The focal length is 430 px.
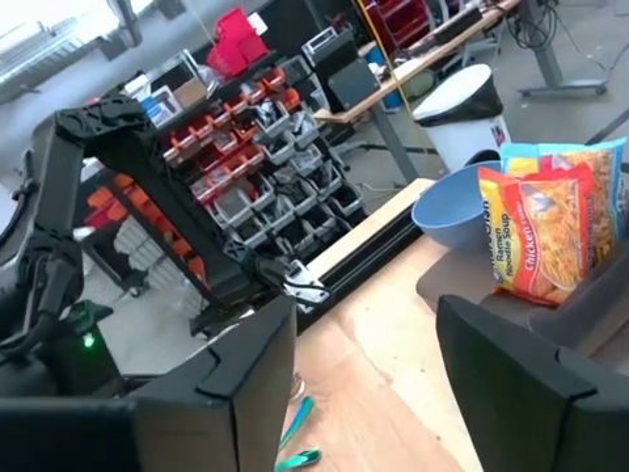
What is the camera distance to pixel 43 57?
4307mm

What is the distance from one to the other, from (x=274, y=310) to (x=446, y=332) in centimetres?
4.1

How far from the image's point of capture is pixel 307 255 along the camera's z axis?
2.350 m

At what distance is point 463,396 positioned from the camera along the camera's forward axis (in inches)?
3.50

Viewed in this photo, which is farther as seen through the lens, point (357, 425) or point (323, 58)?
point (323, 58)

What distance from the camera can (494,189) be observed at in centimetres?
43.4

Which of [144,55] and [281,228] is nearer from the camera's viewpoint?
[281,228]

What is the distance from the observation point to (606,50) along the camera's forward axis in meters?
2.877

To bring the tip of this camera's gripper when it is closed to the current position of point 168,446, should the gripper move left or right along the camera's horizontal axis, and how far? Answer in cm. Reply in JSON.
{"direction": "left", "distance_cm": 2.7}

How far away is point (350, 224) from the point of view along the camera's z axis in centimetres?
239.4

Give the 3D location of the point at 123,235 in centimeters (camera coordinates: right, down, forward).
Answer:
(-115.3, -0.3, 258.2)

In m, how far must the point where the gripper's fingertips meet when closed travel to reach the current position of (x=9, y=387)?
0.290

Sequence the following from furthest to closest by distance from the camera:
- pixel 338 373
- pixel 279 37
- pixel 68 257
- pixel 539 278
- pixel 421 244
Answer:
pixel 279 37 → pixel 421 244 → pixel 338 373 → pixel 539 278 → pixel 68 257

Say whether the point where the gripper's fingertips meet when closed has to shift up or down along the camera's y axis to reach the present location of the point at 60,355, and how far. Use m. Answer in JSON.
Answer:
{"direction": "down", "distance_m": 0.072}

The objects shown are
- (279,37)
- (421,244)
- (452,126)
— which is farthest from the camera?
(279,37)

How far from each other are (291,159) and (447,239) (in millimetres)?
1759

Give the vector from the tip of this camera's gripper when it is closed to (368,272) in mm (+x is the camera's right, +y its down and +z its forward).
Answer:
(75, 39, 572)

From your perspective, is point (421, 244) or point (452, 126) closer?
point (421, 244)

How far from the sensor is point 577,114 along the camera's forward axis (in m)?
2.454

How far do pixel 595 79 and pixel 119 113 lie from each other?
9.885 feet

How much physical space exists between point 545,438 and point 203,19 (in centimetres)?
525.4

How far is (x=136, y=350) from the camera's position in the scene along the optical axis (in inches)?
123.38

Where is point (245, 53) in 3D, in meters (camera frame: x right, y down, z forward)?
(-0.335, -0.895, 2.078)

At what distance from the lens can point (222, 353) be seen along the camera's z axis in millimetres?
72

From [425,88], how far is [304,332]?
142.98 inches

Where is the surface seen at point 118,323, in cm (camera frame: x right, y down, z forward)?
(-180.1, 80.4, 391.5)

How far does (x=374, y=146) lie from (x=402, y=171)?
1.304 meters
